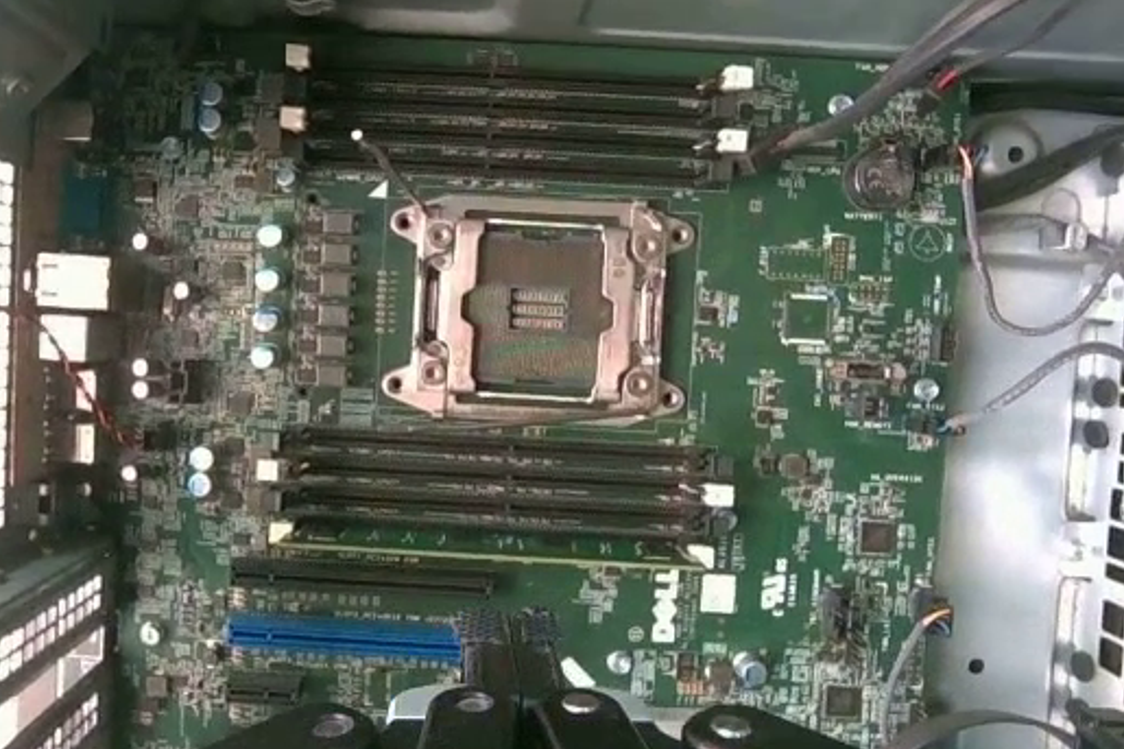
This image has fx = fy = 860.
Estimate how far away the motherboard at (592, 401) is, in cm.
29.8
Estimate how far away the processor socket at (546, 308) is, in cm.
29.0
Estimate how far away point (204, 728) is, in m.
0.304
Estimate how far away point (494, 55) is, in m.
0.294
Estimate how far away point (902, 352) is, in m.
0.294
